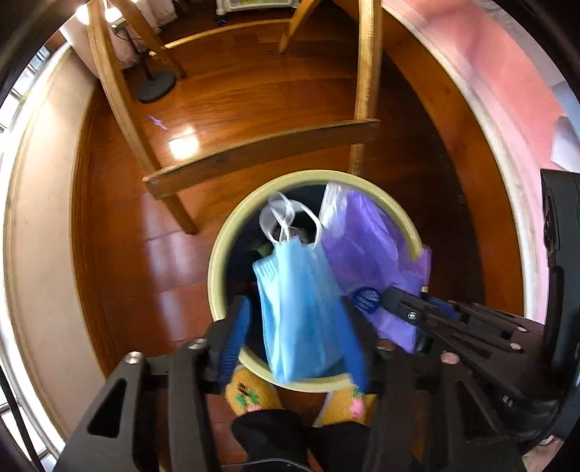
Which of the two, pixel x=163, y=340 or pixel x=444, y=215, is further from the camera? Pixel x=444, y=215
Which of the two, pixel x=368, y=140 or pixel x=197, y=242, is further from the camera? Pixel x=197, y=242
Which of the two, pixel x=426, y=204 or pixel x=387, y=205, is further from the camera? Pixel x=426, y=204
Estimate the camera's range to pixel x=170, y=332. 42.8 centimeters
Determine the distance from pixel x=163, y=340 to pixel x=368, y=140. 60.4 centimeters
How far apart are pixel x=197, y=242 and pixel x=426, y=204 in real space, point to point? 57.3 centimeters
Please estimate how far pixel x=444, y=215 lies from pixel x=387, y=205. 42.6 centimeters
